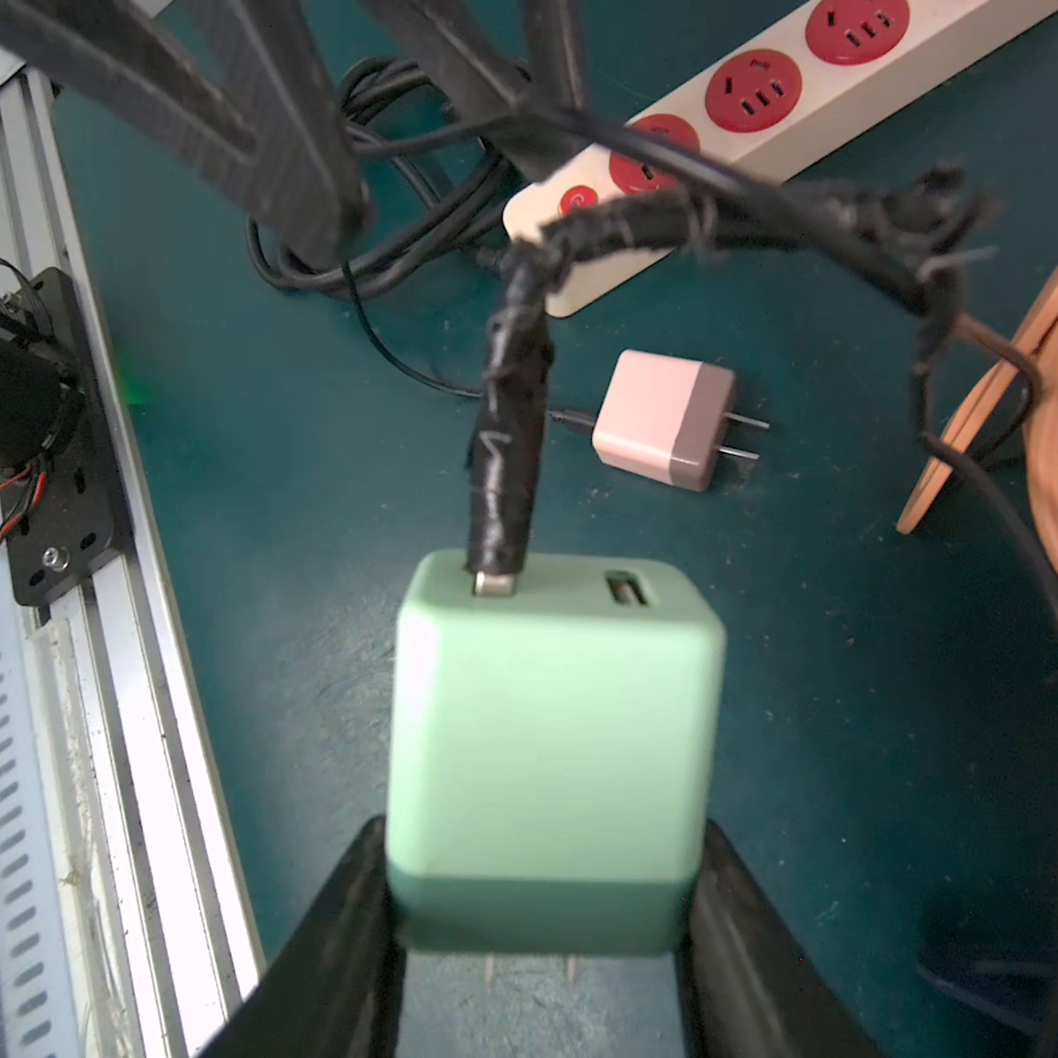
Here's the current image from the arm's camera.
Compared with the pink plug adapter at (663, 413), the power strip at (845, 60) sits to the right in the photo.
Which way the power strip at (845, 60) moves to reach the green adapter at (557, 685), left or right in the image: left.
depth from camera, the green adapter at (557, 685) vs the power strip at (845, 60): closer
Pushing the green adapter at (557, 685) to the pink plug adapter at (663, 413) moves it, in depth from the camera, farther
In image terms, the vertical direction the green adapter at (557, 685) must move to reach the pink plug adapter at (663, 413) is up.
